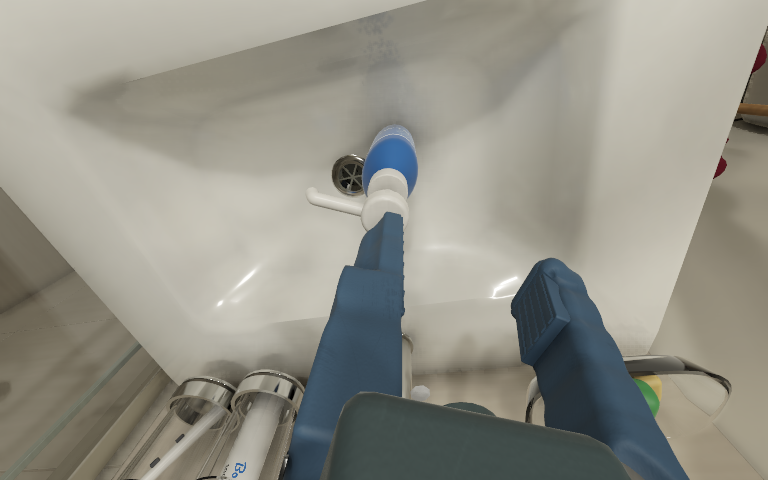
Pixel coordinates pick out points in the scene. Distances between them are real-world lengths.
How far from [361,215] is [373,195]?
1.4cm

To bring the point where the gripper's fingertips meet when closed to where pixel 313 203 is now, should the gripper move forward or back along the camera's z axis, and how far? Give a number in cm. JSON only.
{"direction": "forward", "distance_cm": 2.2}

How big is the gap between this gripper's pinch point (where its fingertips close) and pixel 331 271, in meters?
0.241

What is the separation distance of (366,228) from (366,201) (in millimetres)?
17

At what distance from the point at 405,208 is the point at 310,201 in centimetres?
5.8

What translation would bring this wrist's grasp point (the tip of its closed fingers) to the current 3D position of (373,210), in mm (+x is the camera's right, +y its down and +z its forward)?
(-13, -19, 19)

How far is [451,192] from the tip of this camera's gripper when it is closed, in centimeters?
21.2

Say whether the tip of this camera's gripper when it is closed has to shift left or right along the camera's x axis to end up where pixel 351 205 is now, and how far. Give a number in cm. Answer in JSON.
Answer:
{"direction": "left", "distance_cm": 2.6}

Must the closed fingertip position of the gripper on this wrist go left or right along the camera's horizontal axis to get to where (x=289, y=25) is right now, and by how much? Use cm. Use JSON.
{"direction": "left", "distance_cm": 7.2}

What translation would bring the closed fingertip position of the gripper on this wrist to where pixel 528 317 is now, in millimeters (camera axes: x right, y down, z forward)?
(58, 34, -22)

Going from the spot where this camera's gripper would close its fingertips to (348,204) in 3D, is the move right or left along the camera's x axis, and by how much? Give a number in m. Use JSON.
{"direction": "left", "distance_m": 0.028}

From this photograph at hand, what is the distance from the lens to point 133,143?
27.9 centimetres

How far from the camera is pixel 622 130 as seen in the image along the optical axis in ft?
0.718

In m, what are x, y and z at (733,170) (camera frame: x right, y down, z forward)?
(0.816, -0.162, 0.667)

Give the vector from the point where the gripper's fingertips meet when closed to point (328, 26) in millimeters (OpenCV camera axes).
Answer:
(-45, -150, 49)

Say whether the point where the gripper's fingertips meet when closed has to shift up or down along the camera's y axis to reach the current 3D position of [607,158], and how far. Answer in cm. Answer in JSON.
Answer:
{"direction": "up", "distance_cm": 6.7}

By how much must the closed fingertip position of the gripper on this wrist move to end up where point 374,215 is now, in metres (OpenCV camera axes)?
(-0.012, -0.016, 0.021)

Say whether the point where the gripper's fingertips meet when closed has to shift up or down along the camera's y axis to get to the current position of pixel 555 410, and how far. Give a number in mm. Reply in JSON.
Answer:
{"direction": "down", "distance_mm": 54}

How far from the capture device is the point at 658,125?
21.6 centimetres

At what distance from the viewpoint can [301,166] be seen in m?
0.340
